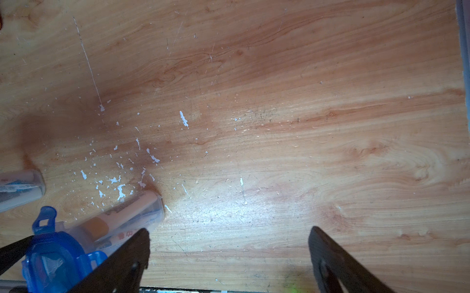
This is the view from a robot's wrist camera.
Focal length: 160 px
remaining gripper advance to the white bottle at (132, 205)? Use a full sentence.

Only counting the approach direction, the white bottle at (132, 205) is forward of the fingertip plane by 0.122 metres.

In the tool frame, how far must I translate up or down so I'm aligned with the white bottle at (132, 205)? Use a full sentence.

For the arm to point straight at the white bottle at (132, 205), its up/down shift in the gripper frame is 0.106 metres down.

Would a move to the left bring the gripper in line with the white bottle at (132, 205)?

yes

